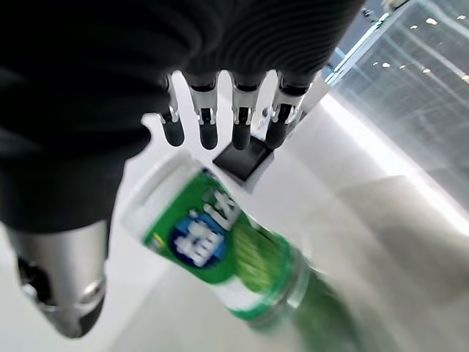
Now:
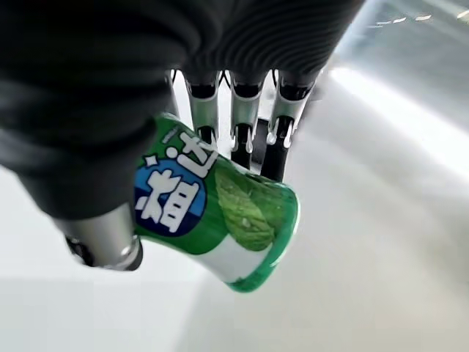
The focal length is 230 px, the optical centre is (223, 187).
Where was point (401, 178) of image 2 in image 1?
[347, 222]
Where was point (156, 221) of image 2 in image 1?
moved
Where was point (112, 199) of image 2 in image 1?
on the gripper
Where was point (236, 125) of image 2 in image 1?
moved
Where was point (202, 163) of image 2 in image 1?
moved
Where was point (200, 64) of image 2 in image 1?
on the gripper
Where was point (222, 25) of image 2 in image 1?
on the gripper
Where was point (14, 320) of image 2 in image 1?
out of view
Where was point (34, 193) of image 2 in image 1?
on the gripper
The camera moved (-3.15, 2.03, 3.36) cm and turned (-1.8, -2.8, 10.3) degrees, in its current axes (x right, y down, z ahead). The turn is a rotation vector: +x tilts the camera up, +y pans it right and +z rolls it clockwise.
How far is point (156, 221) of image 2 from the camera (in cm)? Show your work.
In image 1: it moved, so can't triangulate
Estimated depth ≈ 10.0 cm
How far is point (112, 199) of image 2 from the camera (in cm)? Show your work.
In image 1: it moves with the camera, so can't triangulate
Estimated depth ≈ 6.8 cm
